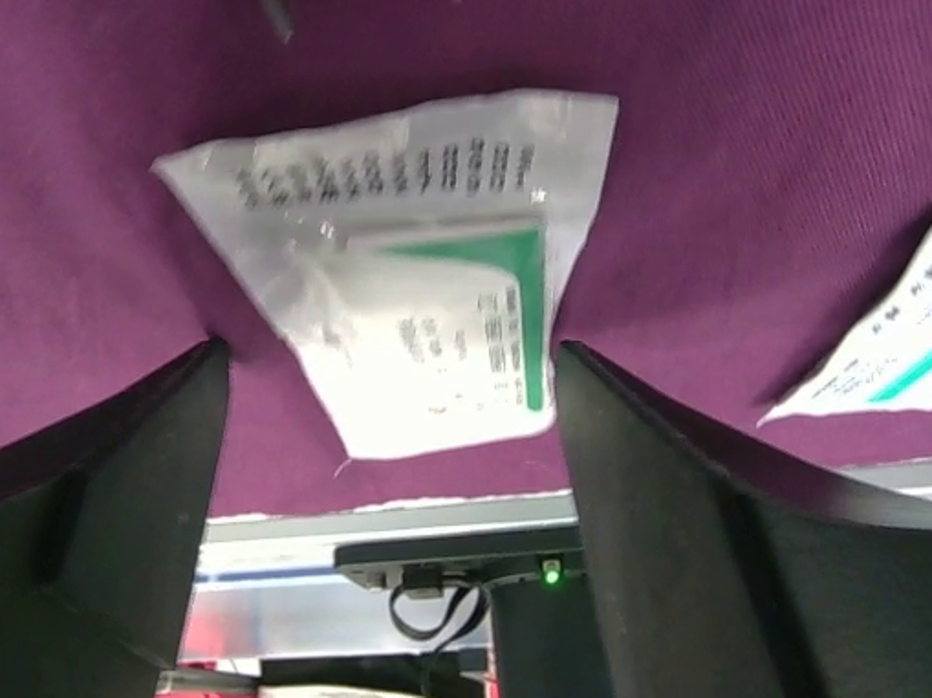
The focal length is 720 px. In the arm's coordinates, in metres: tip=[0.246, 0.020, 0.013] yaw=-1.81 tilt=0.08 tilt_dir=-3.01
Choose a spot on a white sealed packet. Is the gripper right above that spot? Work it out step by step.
White sealed packet: pixel (401, 288)
Spot straight below the gripper: (390, 345)
Gap right in the picture ≈ 0.003 m
Gap up in the picture ≈ 0.022 m
Picture right, in the arm's axes = (cos(yaw), sin(yaw)) = (cos(-1.81), sin(-1.81)) = (-0.237, -0.972)
Picture up, in the arm's axes = (-sin(yaw), cos(yaw)) = (0.972, -0.237)
Move = gap right × picture right + gap up × picture up = 0.003 × (-0.237, -0.972) + 0.022 × (0.972, -0.237) = (0.021, -0.008) m
Goal = tip + move = (0.246, 0.020) + (0.021, -0.008) = (0.267, 0.012) m
Length of the move = √(0.021² + (-0.008)²) = 0.022 m
Lined up (within 0.02 m)? 0.022 ≥ 0.02, so no
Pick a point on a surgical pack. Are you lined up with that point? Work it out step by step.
Surgical pack: pixel (429, 316)
Spot straight below the gripper: (390, 345)
Gap right in the picture ≈ 0.009 m
Gap up in the picture ≈ 0.011 m
Picture right, in the arm's axes = (cos(yaw), sin(yaw)) = (cos(-1.81), sin(-1.81)) = (-0.237, -0.972)
Picture up, in the arm's axes = (-sin(yaw), cos(yaw)) = (0.972, -0.237)
Move = gap right × picture right + gap up × picture up = 0.009 × (-0.237, -0.972) + 0.011 × (0.972, -0.237) = (0.009, -0.011) m
Goal = tip + move = (0.246, 0.020) + (0.009, -0.011) = (0.255, 0.009) m
Length of the move = √(0.009² + (-0.011)²) = 0.014 m
Lined up (within 0.02 m)? 0.014 < 0.02, so yes
